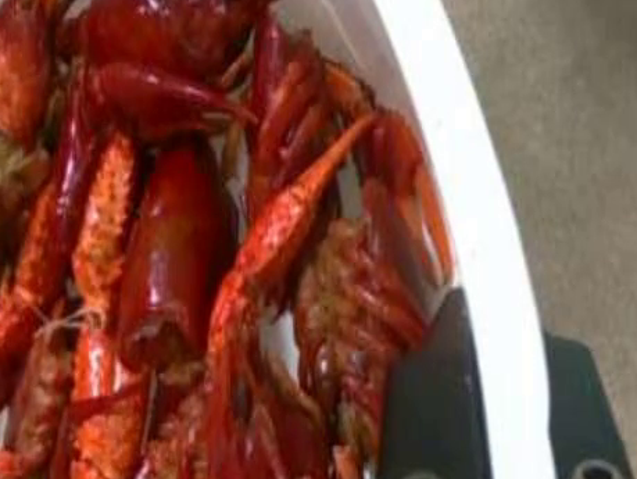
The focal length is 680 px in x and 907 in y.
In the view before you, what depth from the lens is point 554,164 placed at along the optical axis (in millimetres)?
702

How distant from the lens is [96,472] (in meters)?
0.195

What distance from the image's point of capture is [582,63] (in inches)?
27.04

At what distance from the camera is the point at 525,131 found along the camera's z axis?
0.718 metres

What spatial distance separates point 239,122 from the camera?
0.653 feet

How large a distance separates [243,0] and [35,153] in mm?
77

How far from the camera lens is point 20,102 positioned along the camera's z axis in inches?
8.65

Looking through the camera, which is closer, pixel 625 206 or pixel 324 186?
pixel 324 186

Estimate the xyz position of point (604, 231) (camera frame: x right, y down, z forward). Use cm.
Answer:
(29.8, -0.7, 67.2)

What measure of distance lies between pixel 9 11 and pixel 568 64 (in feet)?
1.957

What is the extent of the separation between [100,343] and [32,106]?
60 millimetres

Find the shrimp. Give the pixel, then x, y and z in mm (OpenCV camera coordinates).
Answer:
(158,288), at (-44, 11, 200)

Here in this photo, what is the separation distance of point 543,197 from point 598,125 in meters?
0.081

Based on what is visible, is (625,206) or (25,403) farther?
(625,206)

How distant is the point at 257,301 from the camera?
0.580 feet

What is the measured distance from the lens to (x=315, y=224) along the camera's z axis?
0.582 feet

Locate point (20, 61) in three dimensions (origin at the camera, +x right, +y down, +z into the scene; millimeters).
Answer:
(-88, -40, 220)
